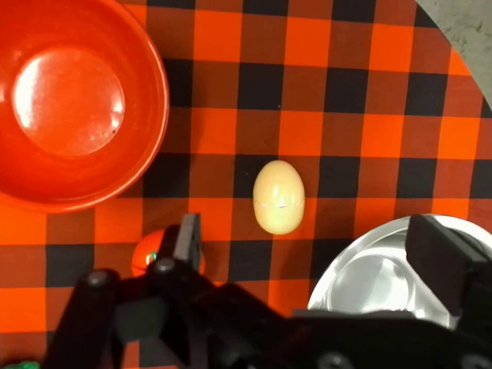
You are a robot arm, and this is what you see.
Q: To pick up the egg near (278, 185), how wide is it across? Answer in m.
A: 0.042 m, roughly.
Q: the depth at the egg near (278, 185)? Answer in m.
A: That's 0.307 m.
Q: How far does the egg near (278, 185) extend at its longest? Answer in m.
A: Maybe 0.062 m.
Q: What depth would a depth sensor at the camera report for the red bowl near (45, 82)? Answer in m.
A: It's roughly 0.307 m from the lens.
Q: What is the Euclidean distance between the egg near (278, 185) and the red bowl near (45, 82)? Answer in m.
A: I get 0.208 m.
